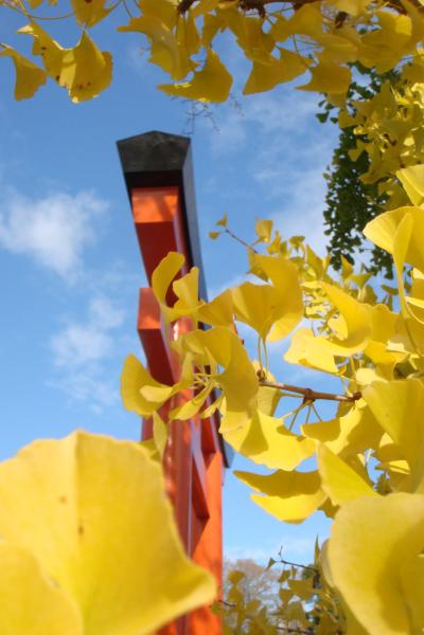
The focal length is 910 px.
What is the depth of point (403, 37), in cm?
63.5
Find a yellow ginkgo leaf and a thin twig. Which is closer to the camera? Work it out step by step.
Yellow ginkgo leaf: pixel (231, 373), depth ≈ 53.8 cm
Thin twig: pixel (311, 393), depth ≈ 59.4 cm
Compare the depths: 53.8 < 59.4
Closer to the camera: yellow ginkgo leaf
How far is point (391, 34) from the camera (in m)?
0.635
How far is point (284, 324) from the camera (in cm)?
56.5
